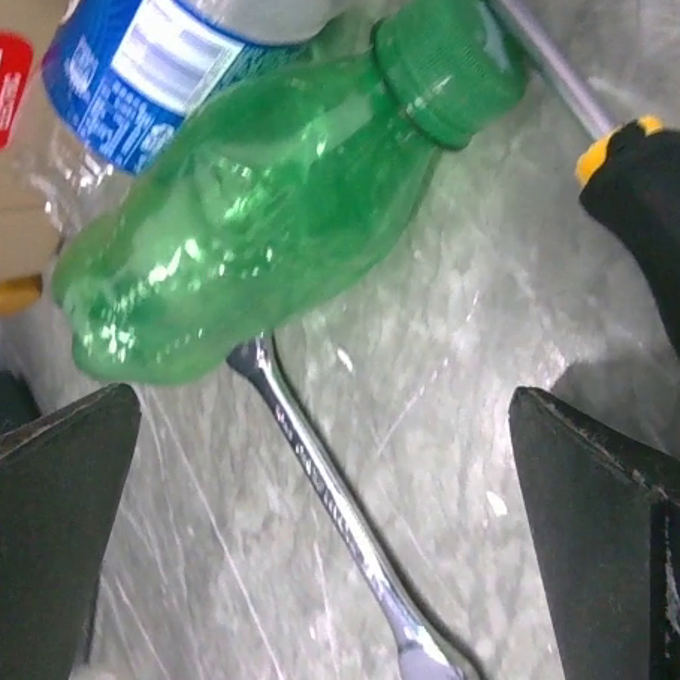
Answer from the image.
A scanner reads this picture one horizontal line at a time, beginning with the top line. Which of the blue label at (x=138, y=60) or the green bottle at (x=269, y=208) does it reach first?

the blue label

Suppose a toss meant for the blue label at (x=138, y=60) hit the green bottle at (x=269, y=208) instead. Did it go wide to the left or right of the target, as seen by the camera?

right

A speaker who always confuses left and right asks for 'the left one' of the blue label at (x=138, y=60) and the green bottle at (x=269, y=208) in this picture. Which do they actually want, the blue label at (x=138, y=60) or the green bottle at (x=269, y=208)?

the green bottle

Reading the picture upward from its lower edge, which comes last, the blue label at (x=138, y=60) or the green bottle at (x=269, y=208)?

the blue label

